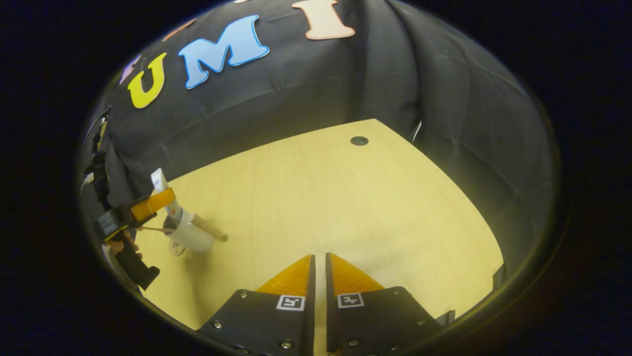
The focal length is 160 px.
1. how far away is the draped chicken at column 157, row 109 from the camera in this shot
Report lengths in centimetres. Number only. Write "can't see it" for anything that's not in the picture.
can't see it
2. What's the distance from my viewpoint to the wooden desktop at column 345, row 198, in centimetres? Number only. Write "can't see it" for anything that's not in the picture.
32.2
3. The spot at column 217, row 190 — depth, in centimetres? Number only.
42.6
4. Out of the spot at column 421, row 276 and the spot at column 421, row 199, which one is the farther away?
spot at column 421, row 199
